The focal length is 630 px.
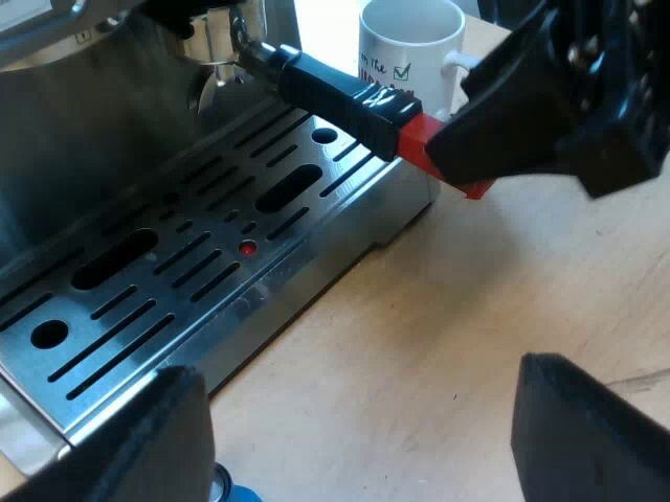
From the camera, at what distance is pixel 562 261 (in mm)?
451

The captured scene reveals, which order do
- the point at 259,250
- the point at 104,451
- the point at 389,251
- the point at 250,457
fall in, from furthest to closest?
the point at 389,251
the point at 259,250
the point at 250,457
the point at 104,451

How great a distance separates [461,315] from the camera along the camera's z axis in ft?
1.374

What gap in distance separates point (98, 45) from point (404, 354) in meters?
0.249

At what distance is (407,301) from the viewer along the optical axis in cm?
42.6

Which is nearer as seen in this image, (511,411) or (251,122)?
(511,411)

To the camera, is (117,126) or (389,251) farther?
(389,251)

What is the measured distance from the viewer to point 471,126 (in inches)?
9.39

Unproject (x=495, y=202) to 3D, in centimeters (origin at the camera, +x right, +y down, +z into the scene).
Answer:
(11.7, -5.0, 49.1)

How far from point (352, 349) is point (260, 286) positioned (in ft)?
0.251

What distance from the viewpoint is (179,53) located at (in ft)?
1.094

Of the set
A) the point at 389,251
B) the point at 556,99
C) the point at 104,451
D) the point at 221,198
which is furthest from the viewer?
the point at 389,251

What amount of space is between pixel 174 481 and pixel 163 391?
1.4cm

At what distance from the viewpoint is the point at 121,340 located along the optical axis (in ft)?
1.100

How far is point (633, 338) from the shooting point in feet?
1.341

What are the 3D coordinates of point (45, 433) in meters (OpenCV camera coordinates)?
(-0.140, 0.079, 0.302)

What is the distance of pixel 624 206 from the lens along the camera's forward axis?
1.602 feet

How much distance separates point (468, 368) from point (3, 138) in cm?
28.9

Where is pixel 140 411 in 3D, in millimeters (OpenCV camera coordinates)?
(-30, 22, 96)

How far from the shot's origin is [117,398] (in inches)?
12.36

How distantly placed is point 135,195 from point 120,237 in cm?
3.8

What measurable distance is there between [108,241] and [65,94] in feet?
0.285

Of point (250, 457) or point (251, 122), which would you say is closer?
point (250, 457)
